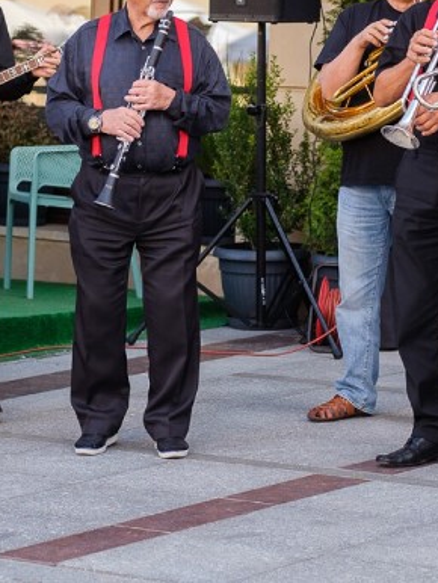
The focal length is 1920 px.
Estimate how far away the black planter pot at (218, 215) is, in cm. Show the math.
Opposite edges: (209, 177), (209, 242)
Real span ≈ 37.8 cm
Span in the image = 242 − 177 = 65 px
Depth = focal length × real span / span in the image = 1920 × 37.8 / 65 = 1116.6 cm
